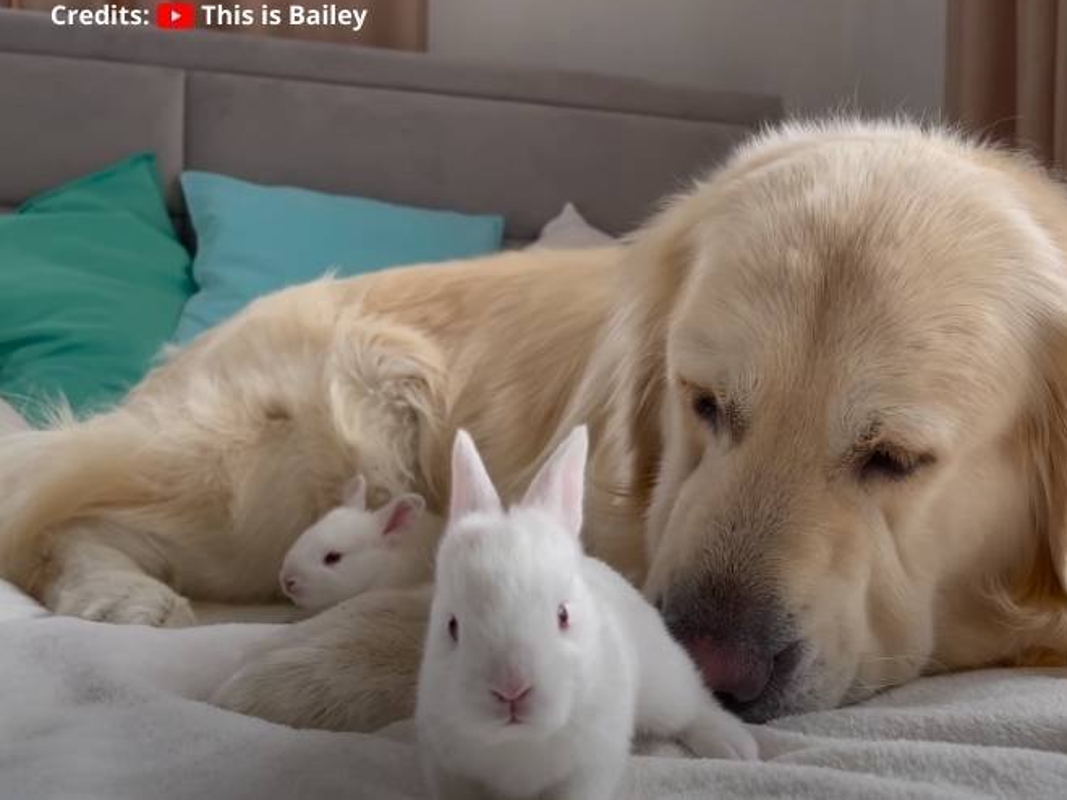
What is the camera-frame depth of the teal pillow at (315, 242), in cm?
205.5
